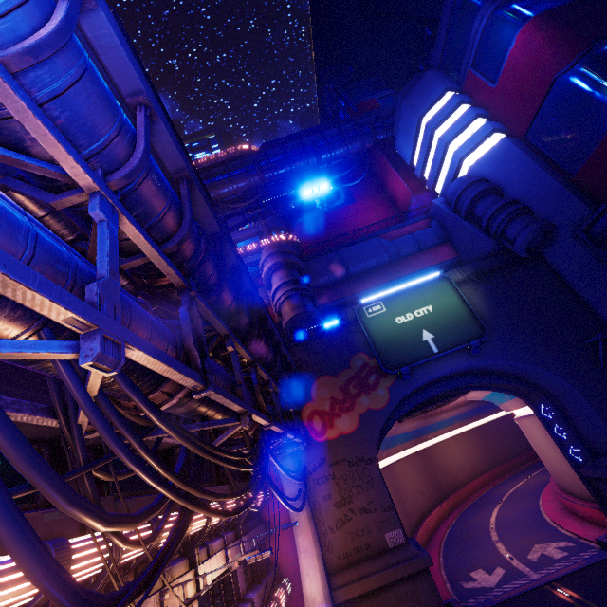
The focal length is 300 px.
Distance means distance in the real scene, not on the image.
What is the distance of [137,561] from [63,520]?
257cm

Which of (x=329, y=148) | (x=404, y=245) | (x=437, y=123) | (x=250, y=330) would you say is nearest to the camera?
(x=250, y=330)

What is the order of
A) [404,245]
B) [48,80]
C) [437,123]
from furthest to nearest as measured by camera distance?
[437,123] → [404,245] → [48,80]

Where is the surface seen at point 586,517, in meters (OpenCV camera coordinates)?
(20.87, 15.77, 22.38)

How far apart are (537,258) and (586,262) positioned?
2.91m

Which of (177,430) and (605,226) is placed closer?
(177,430)

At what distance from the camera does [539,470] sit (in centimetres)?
4338

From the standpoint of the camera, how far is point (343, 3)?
5034 cm

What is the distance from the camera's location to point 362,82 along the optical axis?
48.4 metres

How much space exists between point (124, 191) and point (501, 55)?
108ft

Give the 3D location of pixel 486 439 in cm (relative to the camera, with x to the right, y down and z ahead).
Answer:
(3138, 2339, 5216)

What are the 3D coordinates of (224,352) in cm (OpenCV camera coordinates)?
(-260, 160, 995)

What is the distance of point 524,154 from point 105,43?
98.4ft

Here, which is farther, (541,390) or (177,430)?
(541,390)

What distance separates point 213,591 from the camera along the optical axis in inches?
461

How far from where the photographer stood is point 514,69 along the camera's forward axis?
933 inches

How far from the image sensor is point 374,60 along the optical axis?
192ft

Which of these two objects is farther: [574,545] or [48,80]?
[574,545]

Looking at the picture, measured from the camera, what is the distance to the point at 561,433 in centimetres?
2117

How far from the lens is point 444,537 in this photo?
3145 cm

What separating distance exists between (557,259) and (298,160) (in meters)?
30.5

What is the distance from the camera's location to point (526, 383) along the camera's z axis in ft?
70.9

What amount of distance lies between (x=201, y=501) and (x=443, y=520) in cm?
3812
